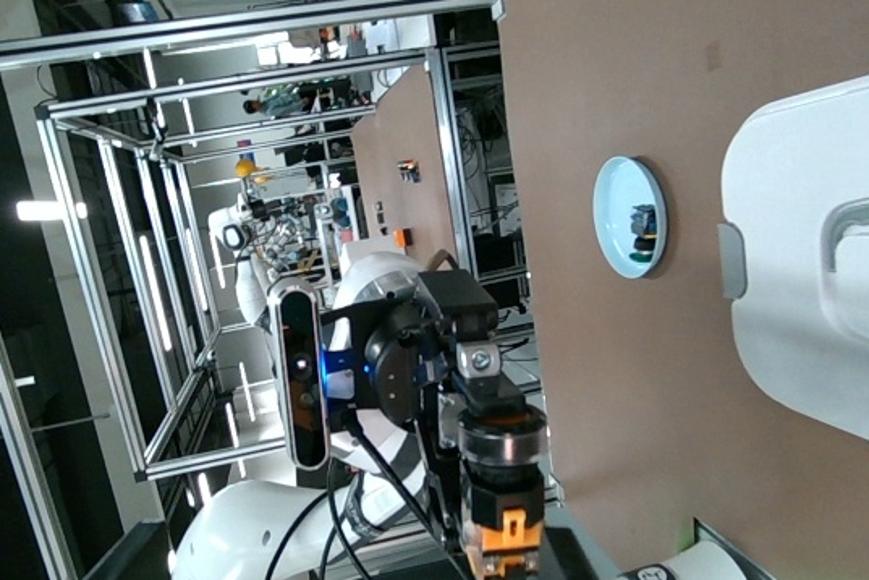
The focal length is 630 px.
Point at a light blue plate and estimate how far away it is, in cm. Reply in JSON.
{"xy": [625, 187], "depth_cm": 93.4}
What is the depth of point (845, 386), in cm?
42.7
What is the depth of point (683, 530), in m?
0.97
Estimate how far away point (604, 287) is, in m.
1.09
